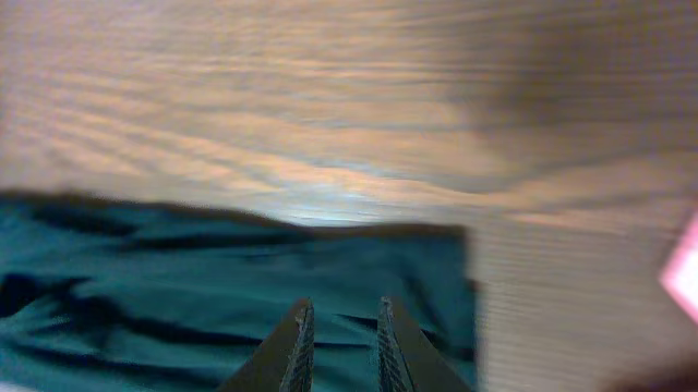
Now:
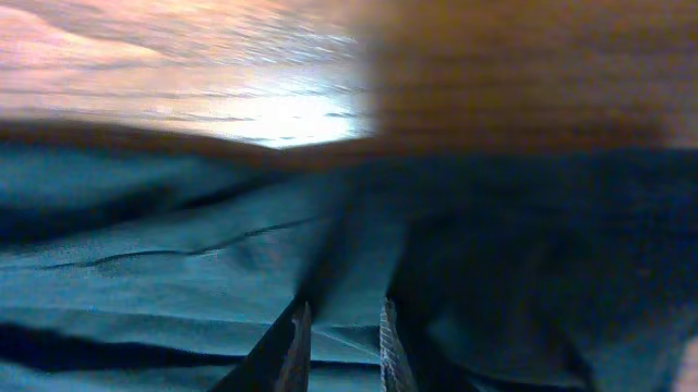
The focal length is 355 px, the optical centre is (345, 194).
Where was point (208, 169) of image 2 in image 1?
[294, 237]
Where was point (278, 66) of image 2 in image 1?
[330, 202]
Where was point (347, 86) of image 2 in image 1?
[354, 211]
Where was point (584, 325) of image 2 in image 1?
[442, 318]
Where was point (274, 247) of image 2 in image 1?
[314, 274]
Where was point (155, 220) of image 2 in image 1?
[263, 258]
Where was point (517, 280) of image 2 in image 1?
[414, 294]
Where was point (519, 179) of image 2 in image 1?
[412, 249]
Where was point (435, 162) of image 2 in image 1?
[383, 241]
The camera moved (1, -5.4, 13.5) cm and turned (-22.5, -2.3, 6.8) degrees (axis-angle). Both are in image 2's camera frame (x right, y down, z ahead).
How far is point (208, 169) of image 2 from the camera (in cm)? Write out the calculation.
In image 1: (294, 237)
Lens distortion: small
Without the rotation = (294, 237) rotated by (22.5, 2.3, -6.8) degrees = (304, 101)
Parallax in x = 304 − 208 = 96 px
Pixels from centre = 304 − 345 = -41 px
Depth = (focal length × move right − pixels from centre × move ahead) / parallax = (355 × 1 − (-41) × 13.5) / 96 = (355 − (-553.5)) / 96 = 908.5 / 96 = 9.5 cm
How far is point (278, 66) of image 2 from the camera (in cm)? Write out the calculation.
In image 1: (330, 202)
Lens distortion: small
Without the rotation = (330, 202) rotated by (22.5, 2.3, -6.8) degrees = (336, 58)
Parallax in x = 336 − 278 = 58 px
Pixels from centre = 336 − 345 = -9 px
Depth = (focal length × move right − pixels from centre × move ahead) / parallax = (355 × 1 − (-9) × 13.5) / 58 = (355 − (-121.5)) / 58 = 476.5 / 58 = 8.2 cm
